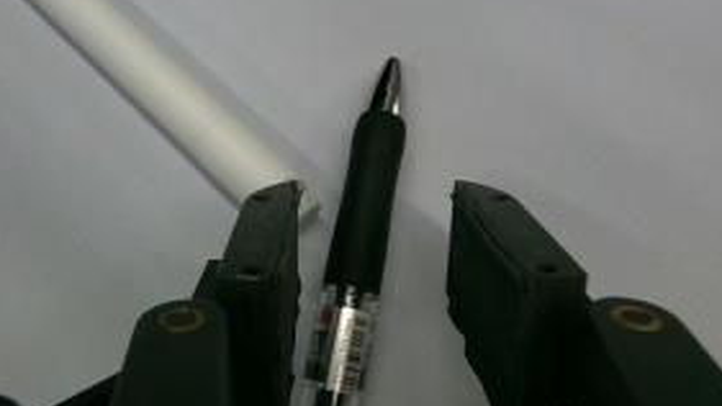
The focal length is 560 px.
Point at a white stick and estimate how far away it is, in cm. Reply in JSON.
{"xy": [232, 155], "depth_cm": 11.6}
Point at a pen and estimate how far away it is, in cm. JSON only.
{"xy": [335, 373], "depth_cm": 10.2}
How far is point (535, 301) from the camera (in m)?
0.068
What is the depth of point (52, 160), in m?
0.130
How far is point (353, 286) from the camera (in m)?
0.107
